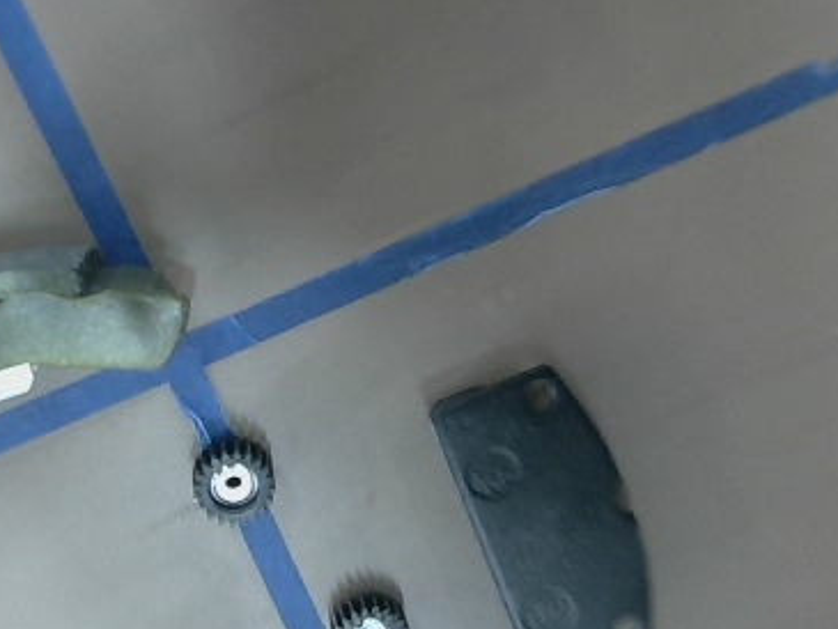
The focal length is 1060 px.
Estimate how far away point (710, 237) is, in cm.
28.8
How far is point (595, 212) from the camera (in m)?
0.28
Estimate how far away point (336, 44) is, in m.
0.27
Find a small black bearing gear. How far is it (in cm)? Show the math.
Position in the image: (233, 474)
Edges: (194, 480), (274, 480)
Size in the image = 274 - 194 = 80 px
Real size: about 2.2 cm
Distance = focal length * real size / size in the image = 1060 * 2.2 / 80 = 29.1 cm
